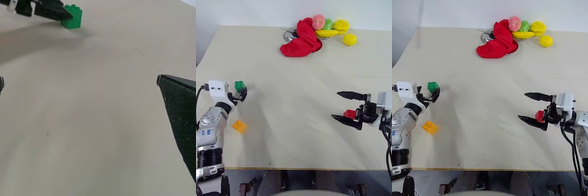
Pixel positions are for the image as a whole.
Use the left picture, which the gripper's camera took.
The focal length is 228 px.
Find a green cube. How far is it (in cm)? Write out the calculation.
Position in the image: (74, 19)
Edge pixels: (69, 28), (76, 5)
Size in pixels = sqrt((76 - 69)^2 + (28 - 5)^2) = 24 px
Actual size ≈ 4.8 cm
Distance = focal length * actual size / size in pixels = 228 * 4.8 / 24 = 45.6 cm
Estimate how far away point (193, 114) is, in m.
0.076
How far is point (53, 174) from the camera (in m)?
0.191
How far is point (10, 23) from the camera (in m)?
0.438
